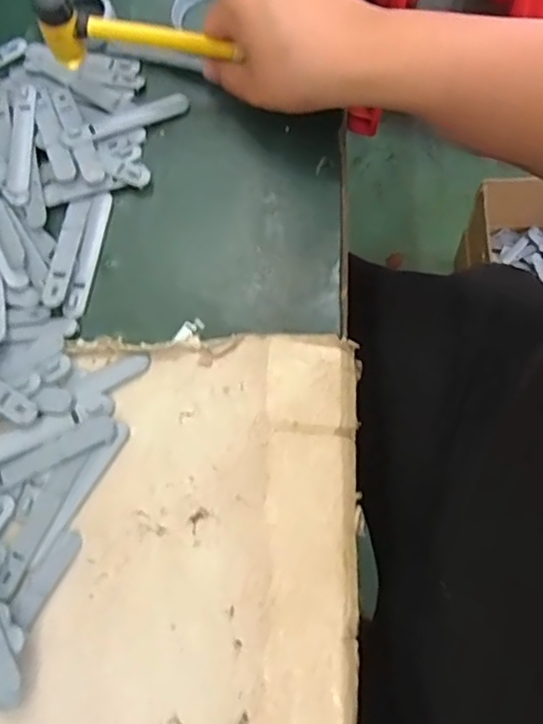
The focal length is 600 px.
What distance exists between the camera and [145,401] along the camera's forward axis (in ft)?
1.25

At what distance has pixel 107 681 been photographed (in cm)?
33.5

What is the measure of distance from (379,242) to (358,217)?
0.07 metres

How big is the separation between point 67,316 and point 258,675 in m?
0.24

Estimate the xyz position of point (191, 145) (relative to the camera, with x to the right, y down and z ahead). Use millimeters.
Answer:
(-58, -157, 432)

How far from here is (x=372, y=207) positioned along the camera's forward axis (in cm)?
123.2

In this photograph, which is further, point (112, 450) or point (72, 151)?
point (72, 151)

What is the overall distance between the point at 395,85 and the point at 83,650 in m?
0.37

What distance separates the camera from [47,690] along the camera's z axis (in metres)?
0.34

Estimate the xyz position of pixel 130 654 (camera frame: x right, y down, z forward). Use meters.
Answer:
(-0.075, 0.157, 0.338)

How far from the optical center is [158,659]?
1.108ft

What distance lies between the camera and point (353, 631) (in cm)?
33.4

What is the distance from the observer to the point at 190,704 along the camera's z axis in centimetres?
33.0

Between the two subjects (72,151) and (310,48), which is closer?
(310,48)

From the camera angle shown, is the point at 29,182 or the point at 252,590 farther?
the point at 29,182

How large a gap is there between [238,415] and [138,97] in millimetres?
261

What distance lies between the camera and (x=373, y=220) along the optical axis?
123.2 cm

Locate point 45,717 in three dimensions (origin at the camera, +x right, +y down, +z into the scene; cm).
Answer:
(-11.8, 18.6, 33.3)

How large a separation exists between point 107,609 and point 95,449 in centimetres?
8.9

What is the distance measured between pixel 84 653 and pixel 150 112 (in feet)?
1.17

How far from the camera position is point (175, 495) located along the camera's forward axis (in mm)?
360
